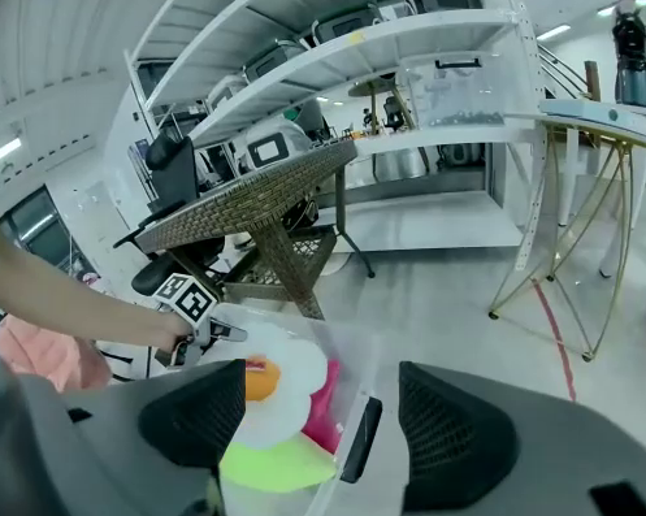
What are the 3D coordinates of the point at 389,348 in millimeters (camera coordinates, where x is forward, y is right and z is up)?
(635, 236, -320)

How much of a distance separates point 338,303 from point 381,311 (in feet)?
0.69

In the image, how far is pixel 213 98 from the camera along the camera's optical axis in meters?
0.93

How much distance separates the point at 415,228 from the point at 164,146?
150.1cm

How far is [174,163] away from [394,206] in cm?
139.2

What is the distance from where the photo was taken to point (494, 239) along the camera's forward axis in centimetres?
71.3

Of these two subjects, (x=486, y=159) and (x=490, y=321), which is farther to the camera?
(x=486, y=159)

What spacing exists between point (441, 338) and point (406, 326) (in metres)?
0.14

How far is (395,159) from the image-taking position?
4.423 feet

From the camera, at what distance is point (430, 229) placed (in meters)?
0.91

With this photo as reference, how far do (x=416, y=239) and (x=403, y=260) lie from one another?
5.54 inches

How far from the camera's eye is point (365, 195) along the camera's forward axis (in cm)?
148.4

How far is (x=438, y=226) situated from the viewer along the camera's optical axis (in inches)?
35.59

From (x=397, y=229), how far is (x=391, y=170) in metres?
0.66

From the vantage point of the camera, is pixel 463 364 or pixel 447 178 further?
pixel 447 178

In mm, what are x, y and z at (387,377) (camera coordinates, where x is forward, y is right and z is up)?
(553, 211, -383)

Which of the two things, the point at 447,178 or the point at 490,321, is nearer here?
the point at 490,321

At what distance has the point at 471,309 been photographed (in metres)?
0.63

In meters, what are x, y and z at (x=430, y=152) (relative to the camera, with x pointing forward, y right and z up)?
(1.251, 0.784, 0.777)

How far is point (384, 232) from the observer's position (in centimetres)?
102.5

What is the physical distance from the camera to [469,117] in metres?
0.57
